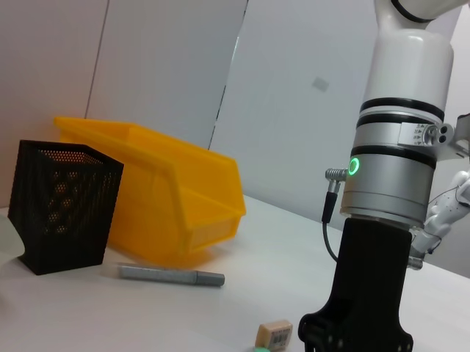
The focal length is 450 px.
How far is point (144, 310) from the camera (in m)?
0.403
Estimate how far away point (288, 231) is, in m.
0.770
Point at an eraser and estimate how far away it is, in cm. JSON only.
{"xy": [275, 334], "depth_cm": 38.2}
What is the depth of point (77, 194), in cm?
41.6
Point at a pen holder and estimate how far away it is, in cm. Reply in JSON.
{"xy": [66, 183], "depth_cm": 40.4}
